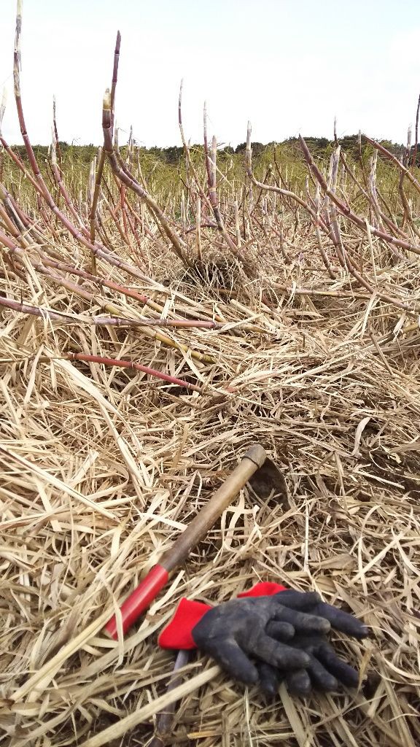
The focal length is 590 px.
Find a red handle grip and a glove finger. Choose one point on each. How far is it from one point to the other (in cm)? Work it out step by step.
Red handle grip: pixel (139, 600), depth ≈ 70.6 cm
Glove finger: pixel (275, 652), depth ≈ 62.5 cm
Gap across the image ≈ 15.5 cm
Depth gap = 70.6 − 62.5 = 8.1 cm
Distance = √(gap across the image² + depth gap²) = √(15.5² + 8.1²) = 17.5 cm
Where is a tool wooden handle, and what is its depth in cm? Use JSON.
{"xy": [186, 540], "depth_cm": 76.9}
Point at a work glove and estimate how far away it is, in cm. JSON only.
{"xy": [257, 632], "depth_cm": 64.5}
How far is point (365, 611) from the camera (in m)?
0.69
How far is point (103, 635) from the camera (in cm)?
69.0
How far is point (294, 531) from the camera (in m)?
0.82
